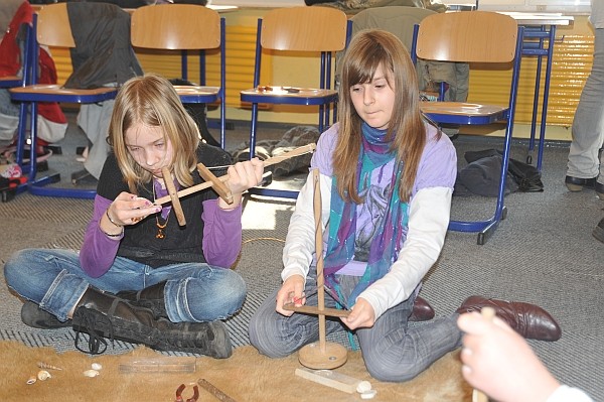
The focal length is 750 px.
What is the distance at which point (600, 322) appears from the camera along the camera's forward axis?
1.59 meters

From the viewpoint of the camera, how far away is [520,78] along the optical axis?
11.7 ft

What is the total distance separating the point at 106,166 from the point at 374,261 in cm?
58

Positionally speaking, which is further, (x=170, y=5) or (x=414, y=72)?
(x=170, y=5)

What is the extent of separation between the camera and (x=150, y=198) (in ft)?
4.91

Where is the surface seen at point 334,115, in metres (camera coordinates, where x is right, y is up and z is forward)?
(0.14, 0.38, 3.31)

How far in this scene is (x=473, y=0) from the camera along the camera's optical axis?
3582mm

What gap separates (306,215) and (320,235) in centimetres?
14

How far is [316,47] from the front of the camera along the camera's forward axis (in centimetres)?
271

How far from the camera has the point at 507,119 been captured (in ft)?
7.61

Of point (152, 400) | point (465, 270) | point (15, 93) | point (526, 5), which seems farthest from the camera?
point (526, 5)

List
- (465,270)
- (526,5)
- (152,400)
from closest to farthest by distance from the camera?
(152,400) → (465,270) → (526,5)

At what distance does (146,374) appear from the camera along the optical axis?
4.48ft

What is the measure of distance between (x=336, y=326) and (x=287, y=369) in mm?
196

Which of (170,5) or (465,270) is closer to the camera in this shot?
(465,270)

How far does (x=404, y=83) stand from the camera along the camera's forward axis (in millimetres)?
1366

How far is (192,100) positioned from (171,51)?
5.32ft

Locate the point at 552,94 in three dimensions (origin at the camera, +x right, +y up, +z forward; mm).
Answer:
(1180, 503, 3533)

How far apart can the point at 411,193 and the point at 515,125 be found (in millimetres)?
2479

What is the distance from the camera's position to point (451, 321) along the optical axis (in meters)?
1.41

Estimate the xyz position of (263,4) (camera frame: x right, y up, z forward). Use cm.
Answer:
(-20, 102, 389)

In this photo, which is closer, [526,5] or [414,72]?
[414,72]

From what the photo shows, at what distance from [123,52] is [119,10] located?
0.60 feet
